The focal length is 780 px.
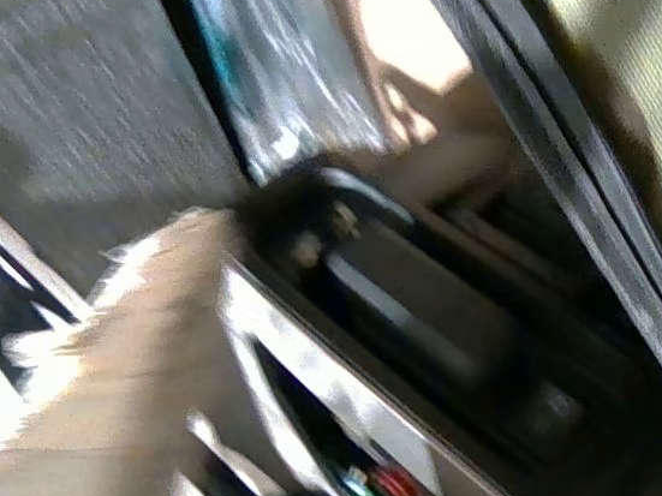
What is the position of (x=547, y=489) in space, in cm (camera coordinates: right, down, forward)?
(7.7, 8.5, 26.4)

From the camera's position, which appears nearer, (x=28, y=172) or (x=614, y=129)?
(x=614, y=129)

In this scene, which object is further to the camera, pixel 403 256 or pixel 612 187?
pixel 403 256

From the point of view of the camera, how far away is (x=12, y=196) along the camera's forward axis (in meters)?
0.731

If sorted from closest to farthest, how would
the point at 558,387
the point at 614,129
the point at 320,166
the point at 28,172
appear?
1. the point at 614,129
2. the point at 558,387
3. the point at 320,166
4. the point at 28,172

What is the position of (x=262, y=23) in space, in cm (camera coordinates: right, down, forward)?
(-5.5, -19.0, 68.4)

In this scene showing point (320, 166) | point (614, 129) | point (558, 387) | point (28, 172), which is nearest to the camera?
point (614, 129)

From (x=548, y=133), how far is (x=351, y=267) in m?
0.179

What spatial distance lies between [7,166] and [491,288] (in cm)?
51.9

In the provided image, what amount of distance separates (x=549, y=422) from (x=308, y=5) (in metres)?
0.472

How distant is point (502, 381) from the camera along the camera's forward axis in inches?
11.70

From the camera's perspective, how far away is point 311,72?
671mm

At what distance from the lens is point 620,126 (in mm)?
170

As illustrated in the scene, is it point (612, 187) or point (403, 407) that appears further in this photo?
point (403, 407)

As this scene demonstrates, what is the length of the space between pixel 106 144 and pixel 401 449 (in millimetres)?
517

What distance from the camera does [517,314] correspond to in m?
0.321

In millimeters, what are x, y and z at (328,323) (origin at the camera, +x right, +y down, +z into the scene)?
(0, 33, 337)

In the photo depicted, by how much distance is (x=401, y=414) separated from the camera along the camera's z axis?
0.982ft

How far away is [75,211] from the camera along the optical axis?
76.0 cm

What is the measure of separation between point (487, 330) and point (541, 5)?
163mm

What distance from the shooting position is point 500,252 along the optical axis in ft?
1.138

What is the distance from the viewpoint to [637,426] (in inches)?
11.03

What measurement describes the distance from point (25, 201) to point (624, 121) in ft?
2.167
